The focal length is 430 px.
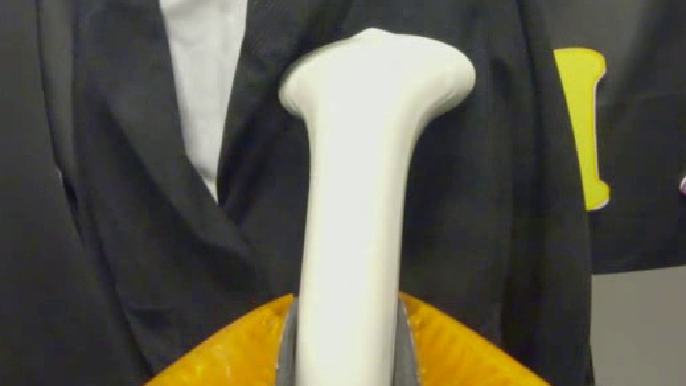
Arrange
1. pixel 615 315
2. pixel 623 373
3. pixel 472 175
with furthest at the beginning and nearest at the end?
pixel 615 315, pixel 623 373, pixel 472 175

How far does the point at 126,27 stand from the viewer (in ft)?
0.944

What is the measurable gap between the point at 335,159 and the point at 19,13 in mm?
1070

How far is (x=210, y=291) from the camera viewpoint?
1.055 ft

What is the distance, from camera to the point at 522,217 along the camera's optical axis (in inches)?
10.92

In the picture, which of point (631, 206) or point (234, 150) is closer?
point (234, 150)

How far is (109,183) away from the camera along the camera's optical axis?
33.7 centimetres

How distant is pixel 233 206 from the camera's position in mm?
297

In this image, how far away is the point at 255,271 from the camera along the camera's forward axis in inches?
11.63

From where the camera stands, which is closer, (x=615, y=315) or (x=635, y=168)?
(x=615, y=315)

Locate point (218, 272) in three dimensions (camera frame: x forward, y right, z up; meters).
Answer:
(0.312, -0.094, -0.072)

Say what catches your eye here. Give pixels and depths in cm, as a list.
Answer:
- garment steamer (356, 229): 13.4 cm

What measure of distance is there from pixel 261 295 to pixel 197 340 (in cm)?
10.5

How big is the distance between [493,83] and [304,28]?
0.411ft

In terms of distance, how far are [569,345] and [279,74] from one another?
11.67 inches

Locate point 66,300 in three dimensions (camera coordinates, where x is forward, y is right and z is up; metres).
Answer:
(0.851, -0.669, -0.335)

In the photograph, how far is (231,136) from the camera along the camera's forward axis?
0.268 m

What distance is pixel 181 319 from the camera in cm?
34.2
